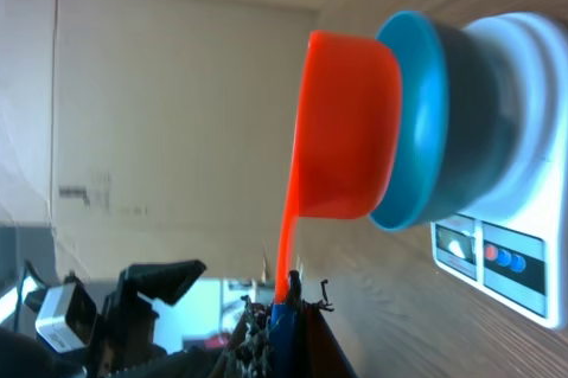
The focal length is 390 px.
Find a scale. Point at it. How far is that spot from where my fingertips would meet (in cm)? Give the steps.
Where the fingertips would meet: pixel (294, 325), depth ≈ 9.5 cm
Scale: pixel (505, 243), depth ≈ 28.7 cm
Forward = object depth - fingertip depth = 28.7 - 9.5 = 19.2 cm
Right of the fingertips ≈ 15.7 cm
Down from the fingertips ≈ 1.0 cm
Total distance = √(forward² + right² + down²) = √(19.2² + 15.7² + 1.0²) = 24.8 cm
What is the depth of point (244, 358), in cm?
6.5
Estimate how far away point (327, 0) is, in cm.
91.4
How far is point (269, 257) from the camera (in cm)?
113.0
